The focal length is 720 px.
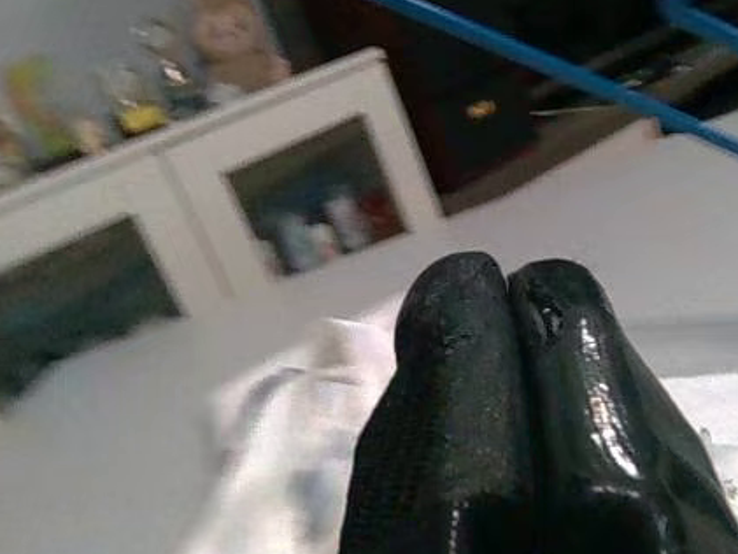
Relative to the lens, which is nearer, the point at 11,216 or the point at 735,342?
the point at 735,342

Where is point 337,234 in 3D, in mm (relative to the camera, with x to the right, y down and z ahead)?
(-46, -68, 1129)

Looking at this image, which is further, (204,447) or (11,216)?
(11,216)

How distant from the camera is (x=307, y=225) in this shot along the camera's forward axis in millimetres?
1095

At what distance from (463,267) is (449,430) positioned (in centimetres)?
3.0

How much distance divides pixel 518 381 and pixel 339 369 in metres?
0.340

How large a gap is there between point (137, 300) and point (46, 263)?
113mm

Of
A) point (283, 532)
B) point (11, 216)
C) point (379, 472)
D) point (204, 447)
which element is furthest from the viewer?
point (11, 216)

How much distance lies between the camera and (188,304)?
96.3 cm

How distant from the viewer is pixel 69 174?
90.5cm

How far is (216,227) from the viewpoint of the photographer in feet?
3.166

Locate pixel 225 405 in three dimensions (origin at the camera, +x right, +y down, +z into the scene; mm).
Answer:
(-98, 88, 515)

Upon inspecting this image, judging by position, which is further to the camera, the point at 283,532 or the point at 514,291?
the point at 283,532

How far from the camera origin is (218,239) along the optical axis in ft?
3.177

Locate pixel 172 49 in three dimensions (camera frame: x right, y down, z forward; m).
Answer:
(-0.321, -0.376, 1.204)

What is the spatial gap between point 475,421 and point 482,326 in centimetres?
1.4

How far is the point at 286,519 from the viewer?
339mm

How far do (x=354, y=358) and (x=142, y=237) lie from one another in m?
0.604

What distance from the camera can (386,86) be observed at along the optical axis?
1.053 meters

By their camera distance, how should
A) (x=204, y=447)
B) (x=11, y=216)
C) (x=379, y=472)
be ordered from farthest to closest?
(x=11, y=216), (x=204, y=447), (x=379, y=472)

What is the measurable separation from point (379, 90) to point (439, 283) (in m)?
1.001

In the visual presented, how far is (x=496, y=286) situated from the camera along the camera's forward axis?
86mm

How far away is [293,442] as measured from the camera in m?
0.381
